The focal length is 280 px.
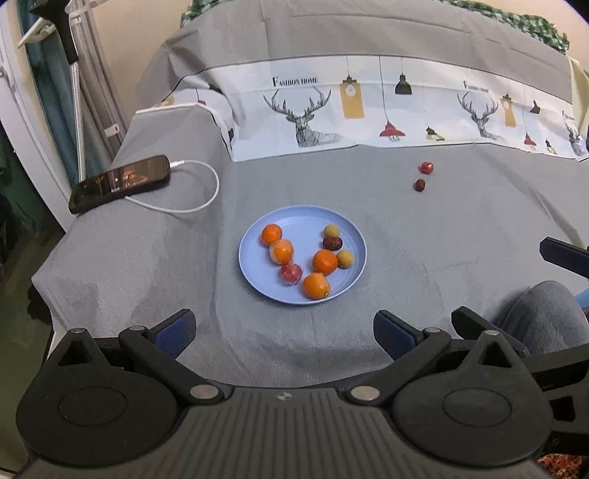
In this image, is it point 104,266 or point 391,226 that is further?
point 391,226

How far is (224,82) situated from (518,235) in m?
0.79

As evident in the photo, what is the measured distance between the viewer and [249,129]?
2.262ft

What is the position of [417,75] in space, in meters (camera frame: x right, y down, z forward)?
(0.388, -0.505, 0.631)

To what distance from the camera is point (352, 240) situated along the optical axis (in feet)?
1.43

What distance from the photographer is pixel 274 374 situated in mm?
329

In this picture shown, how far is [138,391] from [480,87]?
105.0 cm

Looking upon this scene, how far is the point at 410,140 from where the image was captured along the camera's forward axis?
0.67 metres

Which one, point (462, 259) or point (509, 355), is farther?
point (462, 259)

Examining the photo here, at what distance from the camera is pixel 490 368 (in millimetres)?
58

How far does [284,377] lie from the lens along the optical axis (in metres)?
0.33

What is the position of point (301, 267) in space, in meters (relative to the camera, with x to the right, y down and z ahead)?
(0.022, 0.033, 0.418)

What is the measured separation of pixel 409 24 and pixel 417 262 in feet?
2.32

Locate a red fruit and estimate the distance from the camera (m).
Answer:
[292,272], 0.392 m

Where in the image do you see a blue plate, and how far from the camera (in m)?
(353, 236), 0.439 m

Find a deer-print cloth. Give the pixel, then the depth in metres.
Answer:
[369,111], 0.693 metres

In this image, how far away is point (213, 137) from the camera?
0.52 metres

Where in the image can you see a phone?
(119,181)

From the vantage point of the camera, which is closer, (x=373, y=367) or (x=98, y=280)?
(x=98, y=280)

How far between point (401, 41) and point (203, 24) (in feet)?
1.85

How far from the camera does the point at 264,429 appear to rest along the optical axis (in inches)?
1.88

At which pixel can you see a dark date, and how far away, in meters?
[420, 185], 0.524 meters

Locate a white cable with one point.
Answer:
(202, 209)
